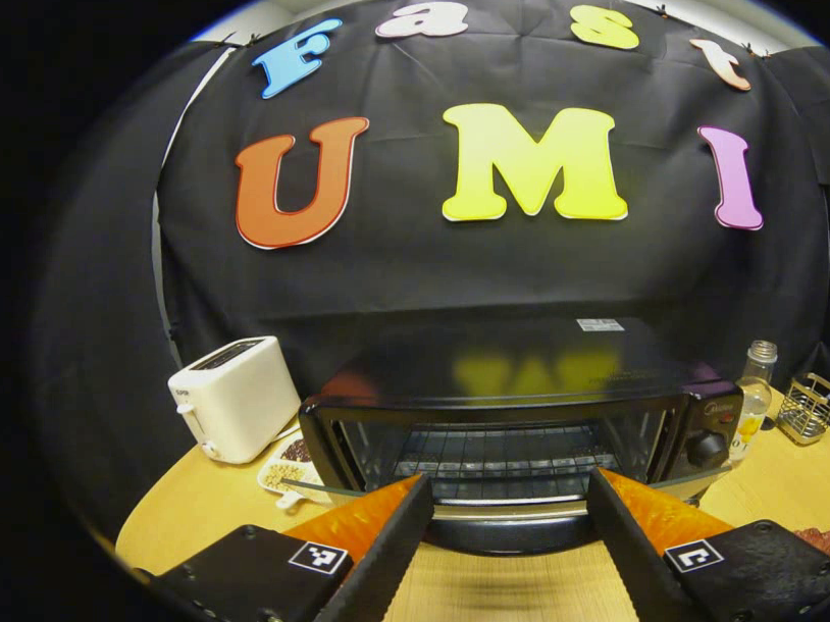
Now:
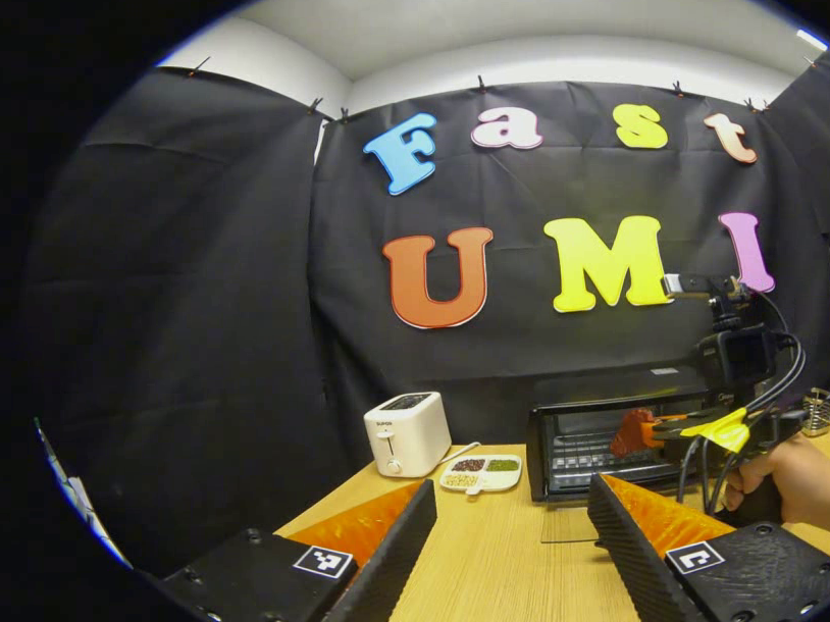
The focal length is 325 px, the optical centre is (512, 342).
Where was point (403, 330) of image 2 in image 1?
[246, 254]
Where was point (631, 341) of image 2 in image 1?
[557, 268]
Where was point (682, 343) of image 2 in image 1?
[632, 278]
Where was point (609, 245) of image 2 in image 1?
[536, 137]
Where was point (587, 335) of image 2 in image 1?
[491, 257]
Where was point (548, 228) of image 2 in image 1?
[449, 114]
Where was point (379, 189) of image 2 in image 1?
[254, 96]
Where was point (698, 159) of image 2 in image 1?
[677, 69]
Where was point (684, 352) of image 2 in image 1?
[634, 291]
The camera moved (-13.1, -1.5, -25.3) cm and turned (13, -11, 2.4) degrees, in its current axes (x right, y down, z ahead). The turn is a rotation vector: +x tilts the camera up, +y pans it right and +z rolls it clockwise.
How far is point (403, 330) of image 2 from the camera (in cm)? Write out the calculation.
Same point in image 1: (246, 254)
Lens distortion: too large to triangulate
Depth ≈ 81.9 cm
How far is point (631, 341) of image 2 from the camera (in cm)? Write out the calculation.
Same point in image 1: (557, 268)
Lens distortion: too large to triangulate
Depth ≈ 77.8 cm
